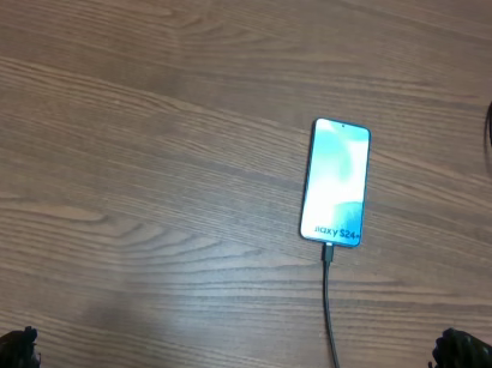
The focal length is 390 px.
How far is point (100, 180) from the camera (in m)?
0.447
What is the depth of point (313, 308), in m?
0.453
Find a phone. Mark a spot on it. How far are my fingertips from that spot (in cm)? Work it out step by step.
Where the fingertips would meet: pixel (220, 354), depth ≈ 9.5 cm
Phone: pixel (339, 154), depth ≈ 48.7 cm
Ahead = object depth - fingertip depth = 48.7 - 9.5 = 39.2 cm
Right of the fingertips ≈ 14.4 cm
Down from the fingertips ≈ -11.2 cm
Distance = √(ahead² + right² + down²) = √(39.2² + 14.4² + (-11.2)²) = 43.2 cm
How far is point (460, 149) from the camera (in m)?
0.525
